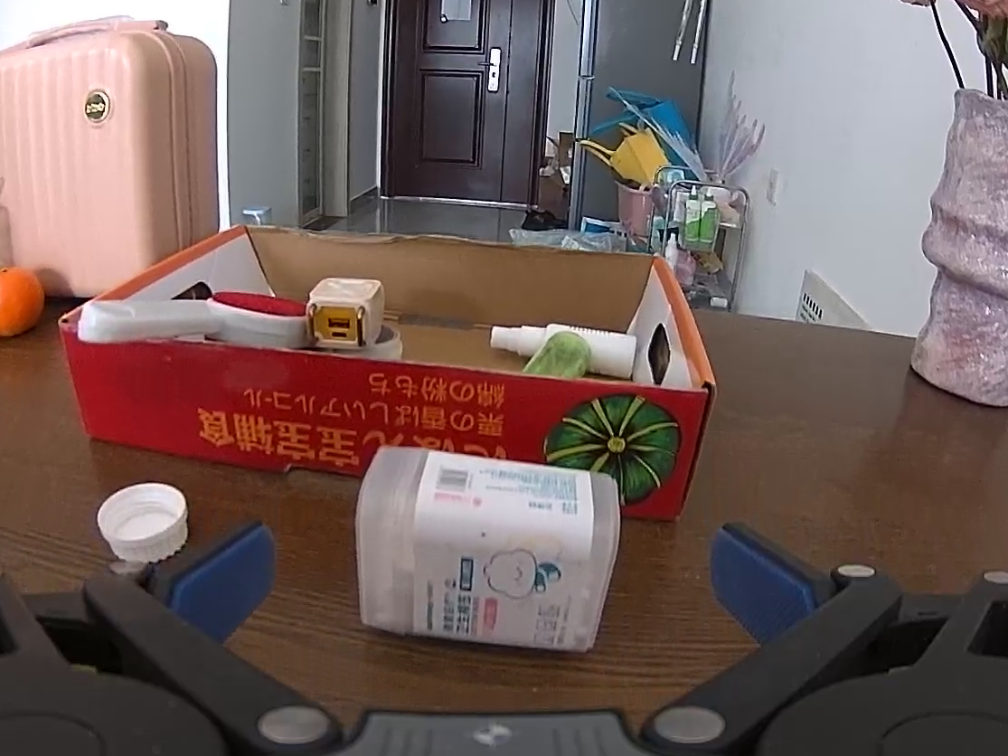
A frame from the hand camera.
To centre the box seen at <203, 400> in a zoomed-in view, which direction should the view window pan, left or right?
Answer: Left.
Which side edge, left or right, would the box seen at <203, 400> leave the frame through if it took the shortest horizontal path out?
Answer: Left.
